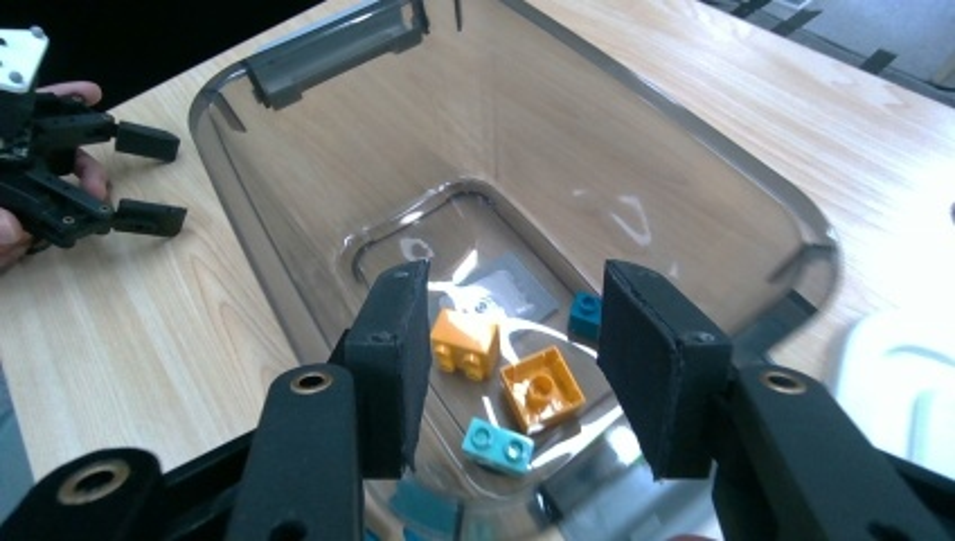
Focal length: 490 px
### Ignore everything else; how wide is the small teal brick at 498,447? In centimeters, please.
~1.9 centimeters

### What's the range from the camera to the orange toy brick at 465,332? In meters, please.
~0.247 meters

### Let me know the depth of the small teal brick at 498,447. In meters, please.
~0.227 meters

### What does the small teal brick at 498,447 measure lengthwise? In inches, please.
~1.2 inches

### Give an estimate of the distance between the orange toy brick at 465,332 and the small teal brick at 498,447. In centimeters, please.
~5.7 centimeters

